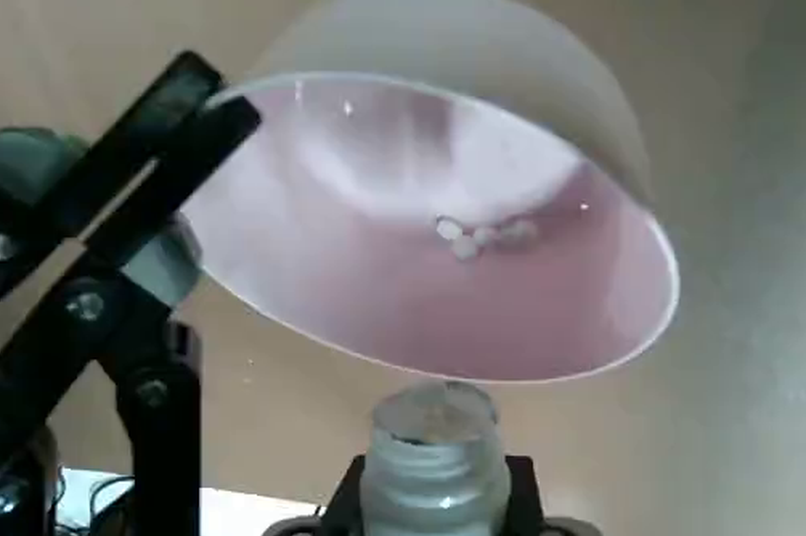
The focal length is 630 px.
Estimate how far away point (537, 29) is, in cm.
11.7
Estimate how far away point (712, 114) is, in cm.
30.5
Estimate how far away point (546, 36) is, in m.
0.12
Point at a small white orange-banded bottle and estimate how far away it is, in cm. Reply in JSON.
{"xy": [434, 480], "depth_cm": 11.9}
